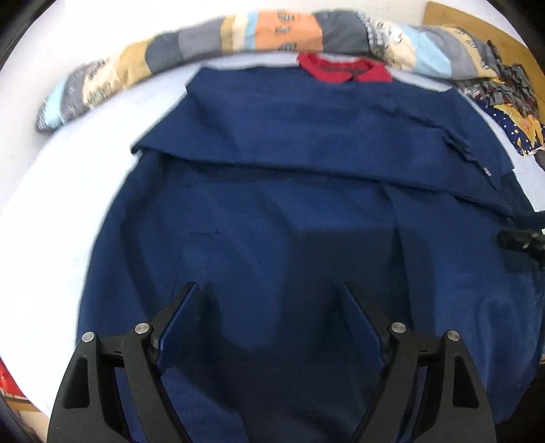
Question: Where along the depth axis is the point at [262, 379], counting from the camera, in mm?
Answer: About 100mm

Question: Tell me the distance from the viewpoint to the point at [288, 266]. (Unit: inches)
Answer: About 5.3in

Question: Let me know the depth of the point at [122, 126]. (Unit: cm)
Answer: About 28.6cm

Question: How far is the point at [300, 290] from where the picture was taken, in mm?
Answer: About 126mm

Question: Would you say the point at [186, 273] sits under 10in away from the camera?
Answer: Yes

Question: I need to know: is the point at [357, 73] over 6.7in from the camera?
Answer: Yes

